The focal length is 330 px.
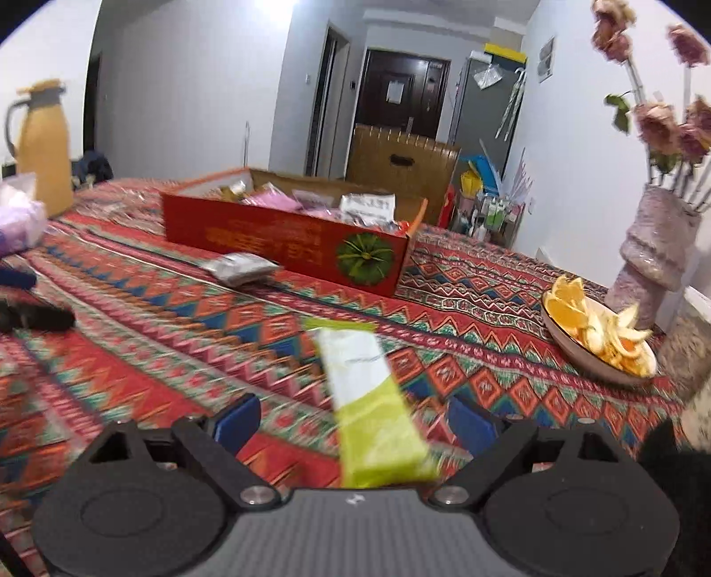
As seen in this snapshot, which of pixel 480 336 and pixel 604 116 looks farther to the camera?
pixel 604 116

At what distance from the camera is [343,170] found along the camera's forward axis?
14.908ft

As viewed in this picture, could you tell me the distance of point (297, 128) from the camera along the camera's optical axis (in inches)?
111.21

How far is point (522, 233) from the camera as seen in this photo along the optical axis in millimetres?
1659

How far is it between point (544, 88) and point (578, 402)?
2220mm

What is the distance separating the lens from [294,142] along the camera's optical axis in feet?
9.49

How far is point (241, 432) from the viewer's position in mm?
110

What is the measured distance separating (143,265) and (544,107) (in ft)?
7.25

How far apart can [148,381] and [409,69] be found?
4.90 meters

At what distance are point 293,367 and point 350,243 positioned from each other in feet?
0.48

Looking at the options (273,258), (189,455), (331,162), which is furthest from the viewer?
(331,162)

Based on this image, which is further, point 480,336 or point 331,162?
point 331,162

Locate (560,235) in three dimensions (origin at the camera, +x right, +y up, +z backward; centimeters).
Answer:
(80.9, 33.7, -110.7)

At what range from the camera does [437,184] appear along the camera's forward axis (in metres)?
1.07

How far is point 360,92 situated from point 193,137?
2540 millimetres

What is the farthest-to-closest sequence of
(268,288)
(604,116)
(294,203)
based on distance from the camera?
1. (604,116)
2. (294,203)
3. (268,288)

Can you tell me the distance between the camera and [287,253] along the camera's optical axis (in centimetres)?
35.0

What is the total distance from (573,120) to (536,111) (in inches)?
33.26

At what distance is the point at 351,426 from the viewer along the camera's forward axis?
0.581ft

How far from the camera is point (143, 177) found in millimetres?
2902

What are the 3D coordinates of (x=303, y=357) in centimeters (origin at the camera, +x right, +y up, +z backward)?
(-4.1, -2.9, -24.8)

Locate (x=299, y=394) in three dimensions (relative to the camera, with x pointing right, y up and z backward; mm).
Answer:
(-39, -50, -217)

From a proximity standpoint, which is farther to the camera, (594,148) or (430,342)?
(594,148)
